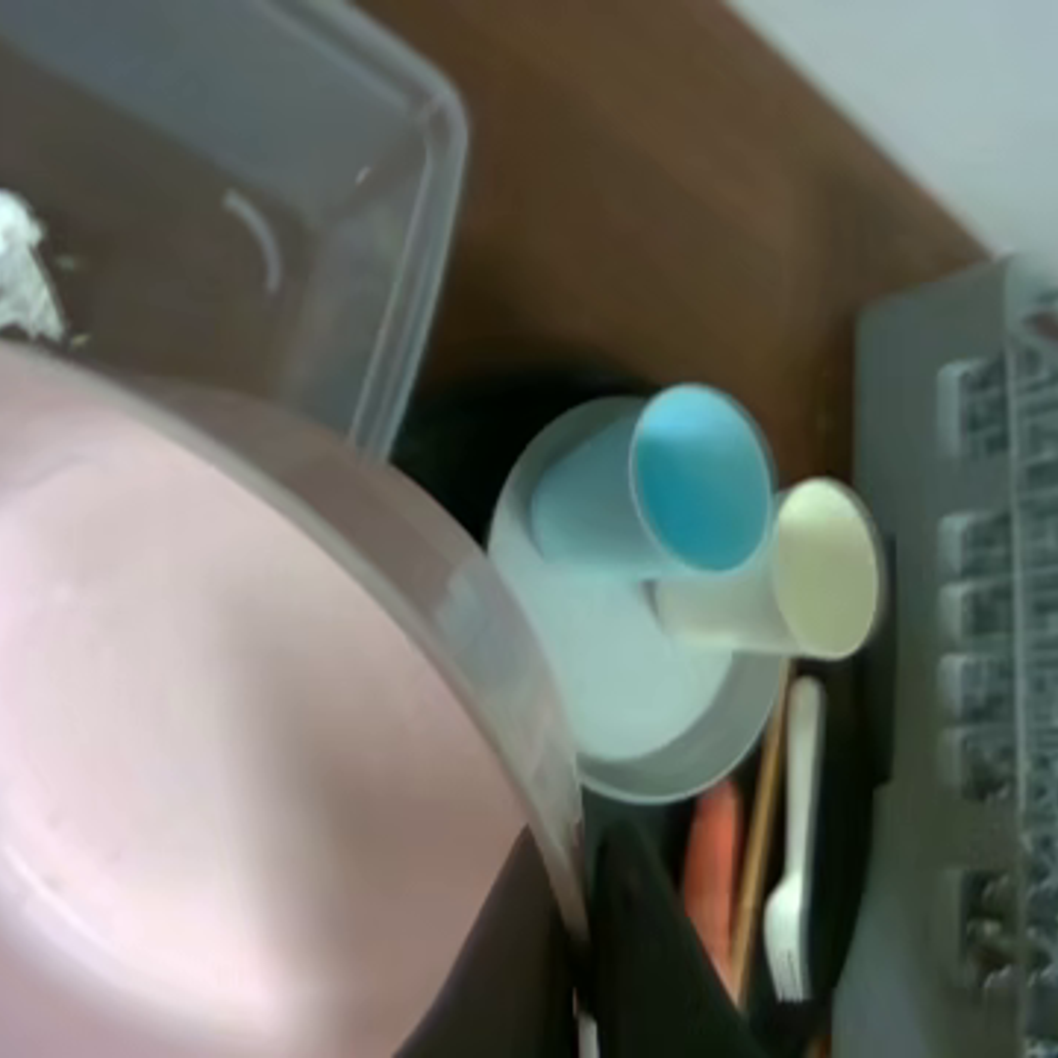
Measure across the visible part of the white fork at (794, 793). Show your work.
True size ≈ 15.9 cm
Edge pixels: (785, 1000), (799, 680)
Size in the image = sqrt((799 - 785)^2 + (1000 - 680)^2) = 320 px
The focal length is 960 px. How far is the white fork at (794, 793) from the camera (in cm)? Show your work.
Distance = focal length * true size / size in the image = 960 * 15.9 / 320 = 47.7 cm
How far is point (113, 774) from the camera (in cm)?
13.2
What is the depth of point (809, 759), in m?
0.51
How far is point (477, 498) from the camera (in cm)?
41.2
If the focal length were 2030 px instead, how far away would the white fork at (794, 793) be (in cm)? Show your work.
Distance = focal length * true size / size in the image = 2030 * 15.9 / 320 = 100.9 cm
